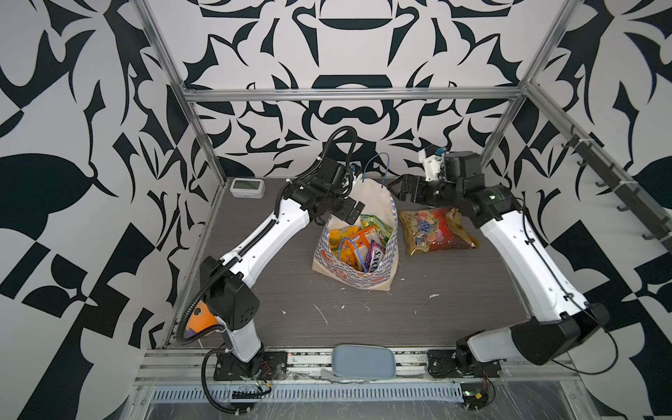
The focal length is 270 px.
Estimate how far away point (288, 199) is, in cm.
54.4
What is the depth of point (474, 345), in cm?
63.5
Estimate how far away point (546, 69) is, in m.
0.860
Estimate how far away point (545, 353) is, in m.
0.422
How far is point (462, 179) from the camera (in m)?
0.529
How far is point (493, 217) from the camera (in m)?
0.468
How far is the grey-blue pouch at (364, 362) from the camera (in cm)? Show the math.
Real size: about 18.3 cm
Endpoints: (330, 362), (397, 362)
Size in pixels = 397 - 330 = 67 px
Distance = focal length * real size / size in pixels = 270 * 18.3 / 67 = 73.7 cm
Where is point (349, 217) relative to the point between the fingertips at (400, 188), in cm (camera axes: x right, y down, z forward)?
-14.1, 7.9, -0.8
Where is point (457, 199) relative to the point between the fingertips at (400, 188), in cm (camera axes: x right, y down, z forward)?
6.8, 3.5, -19.9
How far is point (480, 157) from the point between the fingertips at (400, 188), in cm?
24.0
